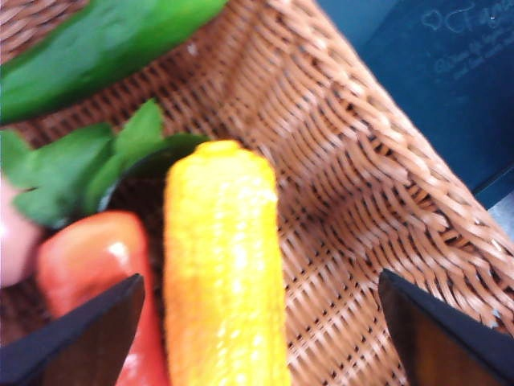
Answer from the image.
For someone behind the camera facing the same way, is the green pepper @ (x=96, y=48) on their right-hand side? no
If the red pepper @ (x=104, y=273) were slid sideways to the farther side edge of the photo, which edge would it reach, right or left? right
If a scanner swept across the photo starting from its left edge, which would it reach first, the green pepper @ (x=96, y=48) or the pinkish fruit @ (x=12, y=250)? the pinkish fruit
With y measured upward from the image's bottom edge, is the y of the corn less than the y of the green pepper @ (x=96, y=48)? yes
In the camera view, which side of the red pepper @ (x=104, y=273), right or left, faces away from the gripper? left
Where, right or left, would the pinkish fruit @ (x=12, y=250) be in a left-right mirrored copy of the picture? right
